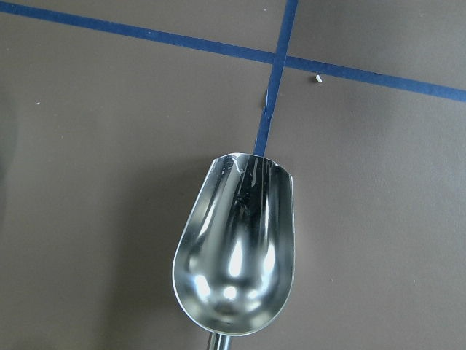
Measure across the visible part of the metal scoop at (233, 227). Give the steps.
Real span ≈ 14.8 cm
Edges: (233, 154), (233, 335)
Span in pixels = 335 - 154 = 181 px
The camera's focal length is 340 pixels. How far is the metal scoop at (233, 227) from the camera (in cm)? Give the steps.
Depth = focal length * real span / span in pixels = 340 * 14.8 / 181 = 27.8 cm
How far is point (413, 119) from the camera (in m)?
0.299
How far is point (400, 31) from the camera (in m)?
0.299
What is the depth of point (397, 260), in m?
0.302
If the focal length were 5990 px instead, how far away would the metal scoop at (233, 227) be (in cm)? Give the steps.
Depth = focal length * real span / span in pixels = 5990 * 14.8 / 181 = 489.8 cm
